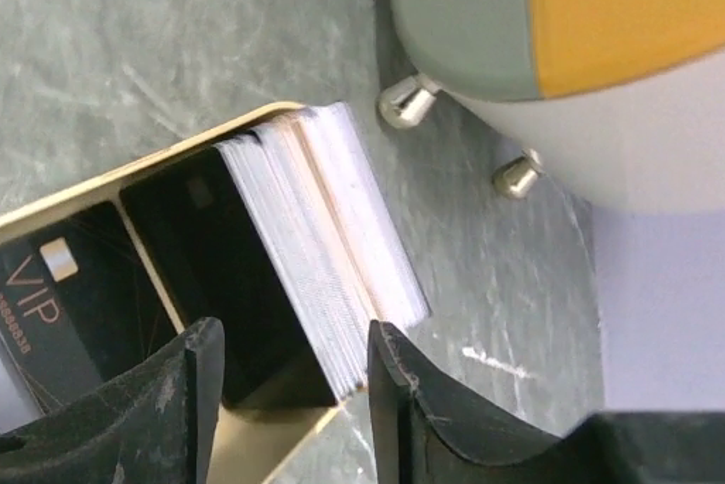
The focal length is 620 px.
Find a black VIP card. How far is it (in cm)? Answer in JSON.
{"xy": [58, 283], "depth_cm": 18.0}
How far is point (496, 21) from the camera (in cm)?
27.0
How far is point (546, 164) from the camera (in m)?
0.36
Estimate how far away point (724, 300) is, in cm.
46.4
